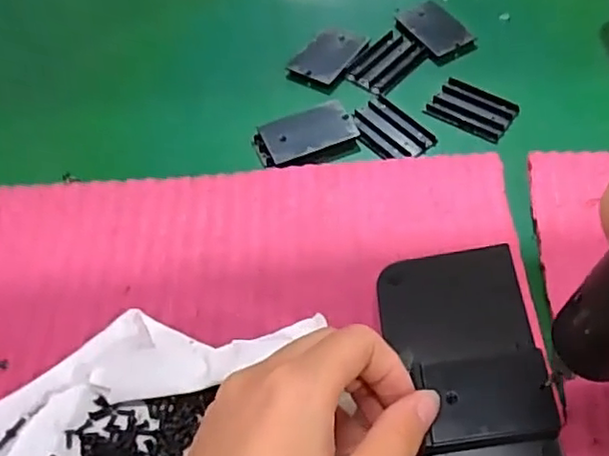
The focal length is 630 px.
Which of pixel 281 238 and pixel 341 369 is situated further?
pixel 281 238

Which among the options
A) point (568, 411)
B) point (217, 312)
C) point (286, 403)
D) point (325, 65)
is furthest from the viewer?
point (325, 65)

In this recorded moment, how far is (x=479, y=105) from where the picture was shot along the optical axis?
407 mm

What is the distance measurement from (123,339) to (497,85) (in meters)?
0.274

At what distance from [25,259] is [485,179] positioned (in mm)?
256

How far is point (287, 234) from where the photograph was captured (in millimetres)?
366

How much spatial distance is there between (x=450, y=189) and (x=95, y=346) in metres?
0.204

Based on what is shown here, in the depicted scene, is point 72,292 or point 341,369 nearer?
point 341,369

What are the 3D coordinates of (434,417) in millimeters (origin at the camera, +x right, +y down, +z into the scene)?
(53, 77, 247)

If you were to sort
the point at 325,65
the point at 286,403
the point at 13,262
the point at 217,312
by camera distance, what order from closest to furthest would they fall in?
1. the point at 286,403
2. the point at 217,312
3. the point at 13,262
4. the point at 325,65

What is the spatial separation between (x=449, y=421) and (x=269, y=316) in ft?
0.379

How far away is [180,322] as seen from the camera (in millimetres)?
339

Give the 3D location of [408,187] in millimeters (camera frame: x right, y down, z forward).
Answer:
(63, -24, 374)

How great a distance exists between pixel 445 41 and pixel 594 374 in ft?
0.983

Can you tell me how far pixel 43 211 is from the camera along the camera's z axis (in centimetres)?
40.0

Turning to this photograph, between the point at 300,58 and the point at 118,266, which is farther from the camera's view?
the point at 300,58

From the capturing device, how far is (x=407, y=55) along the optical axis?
1.463ft

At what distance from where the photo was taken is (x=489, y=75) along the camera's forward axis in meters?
0.420

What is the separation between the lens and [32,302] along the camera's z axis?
361 millimetres

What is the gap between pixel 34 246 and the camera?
15.14 inches

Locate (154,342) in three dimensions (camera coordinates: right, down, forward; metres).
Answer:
(-0.068, 0.056, 0.324)

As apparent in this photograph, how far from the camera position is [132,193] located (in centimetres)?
39.8

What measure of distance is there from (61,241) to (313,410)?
224 mm
